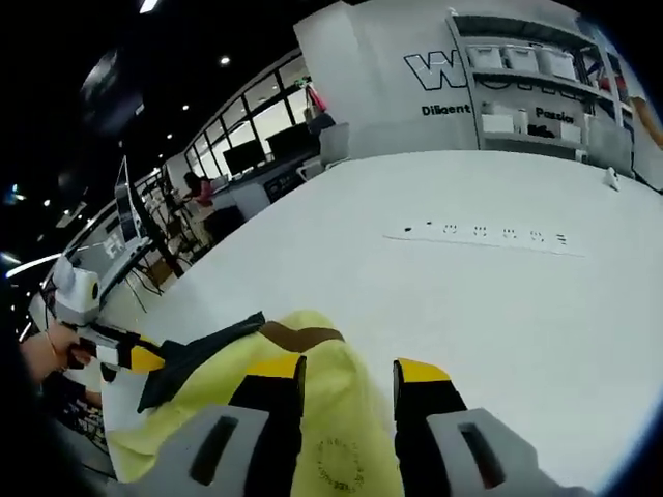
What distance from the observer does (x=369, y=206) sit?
1.353 ft

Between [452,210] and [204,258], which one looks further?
[204,258]

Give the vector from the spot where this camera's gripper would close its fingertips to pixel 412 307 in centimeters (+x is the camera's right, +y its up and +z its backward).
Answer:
(5.2, 1.1, -6.4)

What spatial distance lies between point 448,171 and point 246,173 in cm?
255.3

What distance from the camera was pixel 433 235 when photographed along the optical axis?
0.898ft

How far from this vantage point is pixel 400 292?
0.696 feet

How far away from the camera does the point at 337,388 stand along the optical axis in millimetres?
119

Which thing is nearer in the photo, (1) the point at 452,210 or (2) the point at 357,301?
(2) the point at 357,301

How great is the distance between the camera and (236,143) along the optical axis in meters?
3.766

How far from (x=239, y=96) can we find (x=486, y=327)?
15.918 feet

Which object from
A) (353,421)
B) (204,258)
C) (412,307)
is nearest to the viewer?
(353,421)

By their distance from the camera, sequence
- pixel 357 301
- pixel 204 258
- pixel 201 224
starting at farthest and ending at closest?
1. pixel 201 224
2. pixel 204 258
3. pixel 357 301

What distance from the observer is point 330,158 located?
1990 mm

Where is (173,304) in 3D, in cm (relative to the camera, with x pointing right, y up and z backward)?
(-34.4, -9.2, -33.2)

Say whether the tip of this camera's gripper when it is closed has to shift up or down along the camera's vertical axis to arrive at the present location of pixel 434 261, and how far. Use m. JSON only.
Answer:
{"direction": "up", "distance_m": 0.053}

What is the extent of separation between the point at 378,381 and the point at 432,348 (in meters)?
0.049

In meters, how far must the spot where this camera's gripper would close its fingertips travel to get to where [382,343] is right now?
0.050

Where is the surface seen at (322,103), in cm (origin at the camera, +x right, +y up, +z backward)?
(-24.8, 176.3, -199.4)

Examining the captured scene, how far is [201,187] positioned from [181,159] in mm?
3697

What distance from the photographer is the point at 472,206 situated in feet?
1.008

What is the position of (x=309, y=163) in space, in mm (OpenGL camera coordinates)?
(-374, 1015, -2125)

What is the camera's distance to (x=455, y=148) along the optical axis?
0.736m

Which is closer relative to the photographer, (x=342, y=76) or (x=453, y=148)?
(x=453, y=148)

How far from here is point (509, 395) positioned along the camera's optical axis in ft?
0.312

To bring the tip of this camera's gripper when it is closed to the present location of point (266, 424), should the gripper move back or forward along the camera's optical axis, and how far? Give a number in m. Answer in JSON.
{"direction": "back", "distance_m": 0.077}

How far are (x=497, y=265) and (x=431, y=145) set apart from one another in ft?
2.612

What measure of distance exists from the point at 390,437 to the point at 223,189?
264.5 cm
